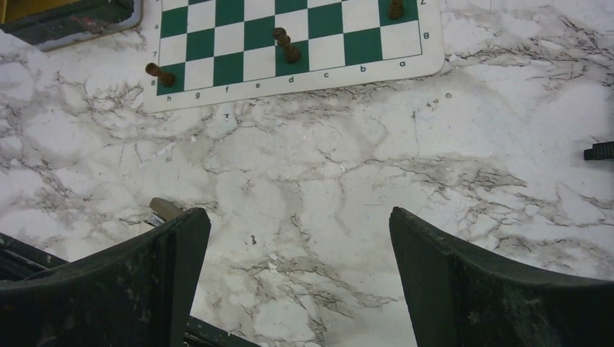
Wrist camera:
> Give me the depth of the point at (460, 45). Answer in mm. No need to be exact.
293 mm
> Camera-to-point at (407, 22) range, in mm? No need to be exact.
308 mm
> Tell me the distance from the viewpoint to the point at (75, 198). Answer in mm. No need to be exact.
377 mm
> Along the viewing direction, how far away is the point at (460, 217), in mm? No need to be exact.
271 mm
